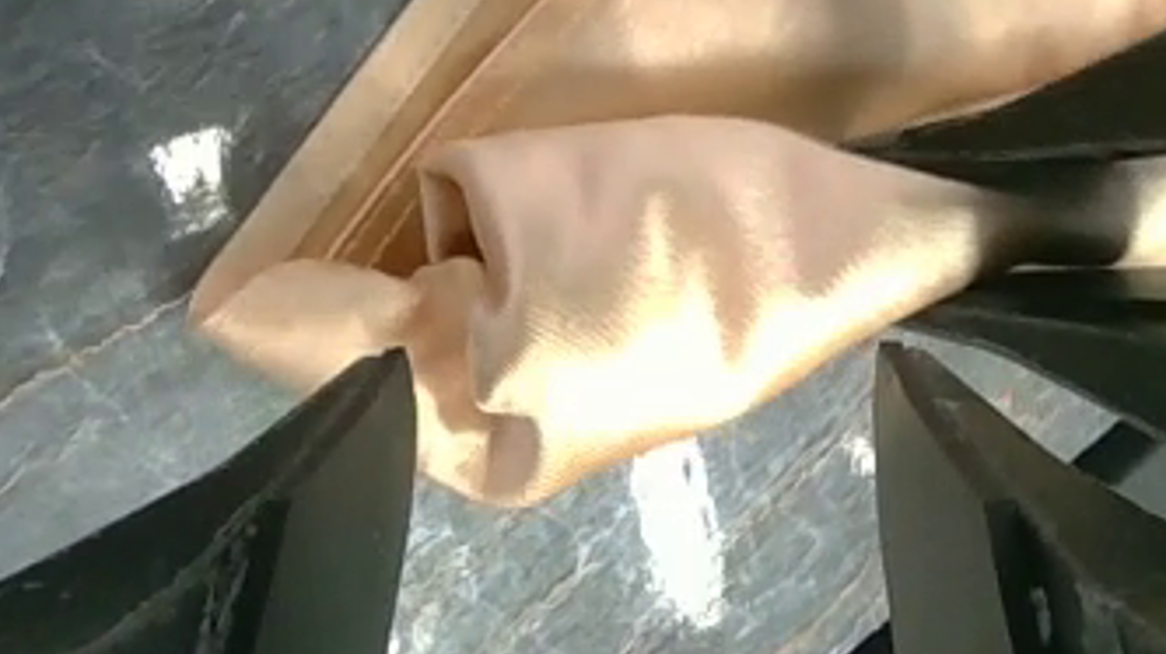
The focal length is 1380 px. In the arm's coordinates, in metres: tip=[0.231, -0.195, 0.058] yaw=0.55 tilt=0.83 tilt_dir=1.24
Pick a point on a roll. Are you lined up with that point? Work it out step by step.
Roll: pixel (670, 278)
Going straight down, the gripper lands at: (510, 305)
Offset right in the picture ≈ 0.022 m
Offset up in the picture ≈ -0.002 m
Picture right, in the arm's axes = (cos(yaw), sin(yaw)) = (cos(0.55), sin(0.55)) = (0.853, 0.523)
Picture up, in the arm's axes = (-sin(yaw), cos(yaw)) = (-0.523, 0.853)
Move = offset right * picture right + offset up * picture up = 0.022 * (0.853, 0.523) + (-0.002) * (-0.523, 0.853) = (0.020, 0.010) m
Goal = tip + move = (0.231, -0.195) + (0.020, 0.010) = (0.251, -0.185) m
Length of the move = sqrt(0.020^2 + 0.010^2) = 0.022 m
Lined up (within 0.02 m)? 0.022 >= 0.02, so no
